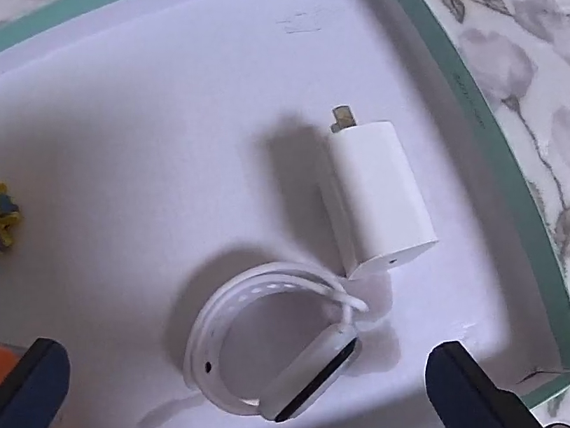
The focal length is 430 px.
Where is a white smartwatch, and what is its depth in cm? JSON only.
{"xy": [323, 359], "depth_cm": 11.8}
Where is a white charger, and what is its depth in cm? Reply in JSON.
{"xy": [381, 223], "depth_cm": 12.1}
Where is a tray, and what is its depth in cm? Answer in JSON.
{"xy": [152, 115], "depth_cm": 18.8}
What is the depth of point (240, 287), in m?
0.145
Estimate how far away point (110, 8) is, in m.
0.197
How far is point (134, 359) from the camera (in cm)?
15.8
